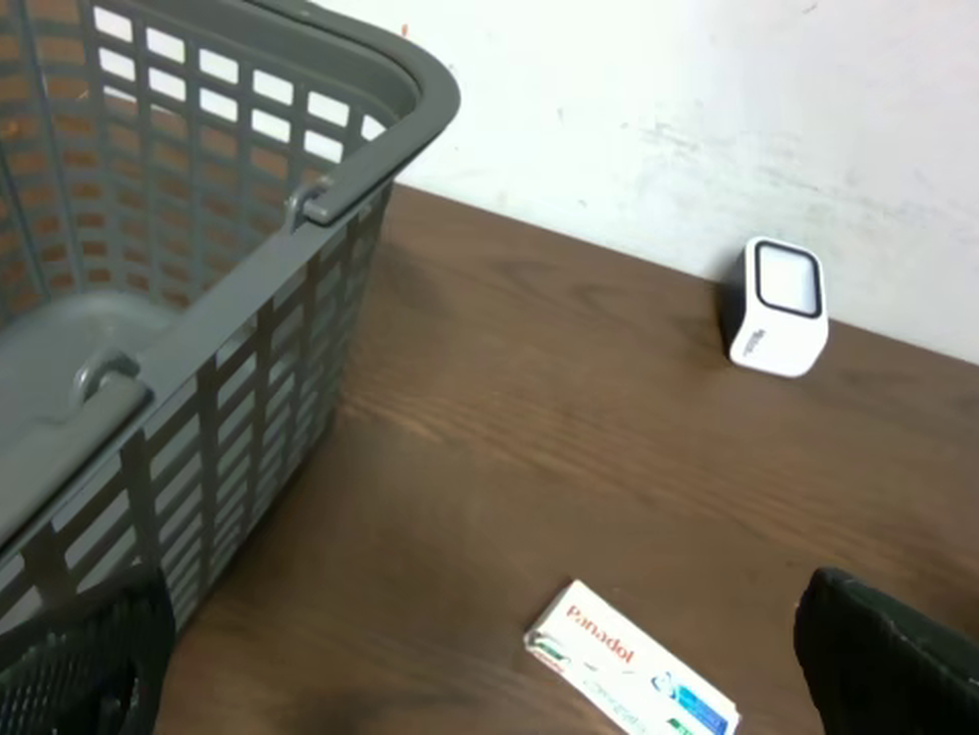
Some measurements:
Q1. Describe the move, relative to the hand, that would put the fingertips at the small white cardboard box at 659,701.
A1. right by 0.107 m, down by 0.277 m and forward by 0.193 m

